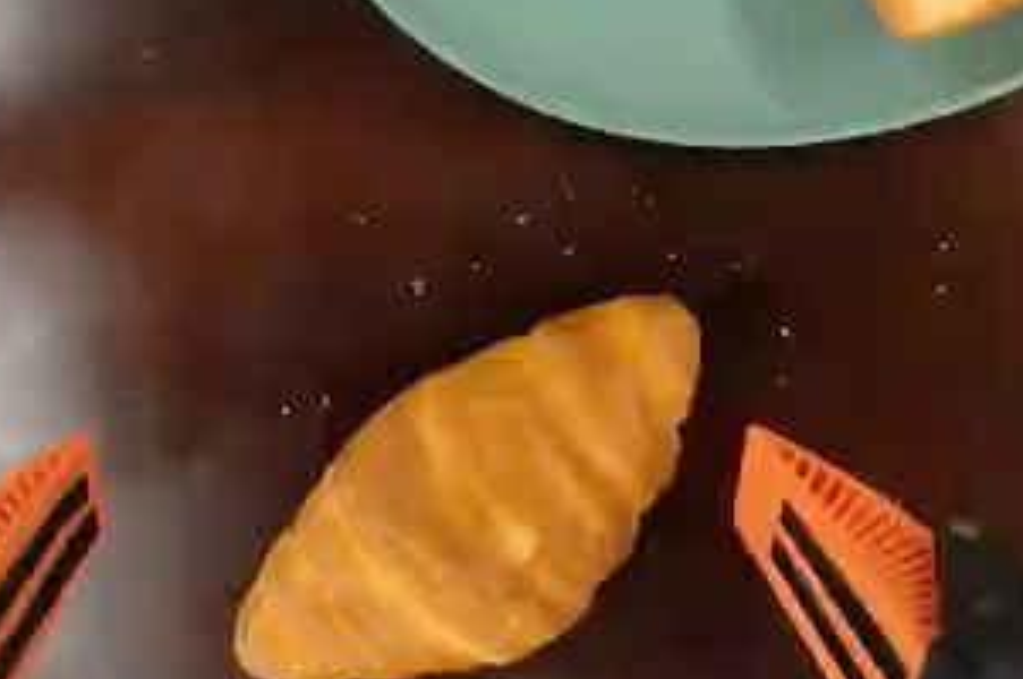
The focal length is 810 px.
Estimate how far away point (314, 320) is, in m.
0.238
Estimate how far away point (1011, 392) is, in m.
0.193
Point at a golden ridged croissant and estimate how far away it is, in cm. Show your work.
Pixel: (460, 534)
Edge pixels: (372, 419), (595, 586)
Size in pixels = √((595 - 372)² + (586 - 419)²) = 279 px
Real size ≈ 6.4 cm
Distance = focal length · real size / size in pixels = 810 · 6.4 / 279 = 18.6 cm
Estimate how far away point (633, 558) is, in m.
0.215
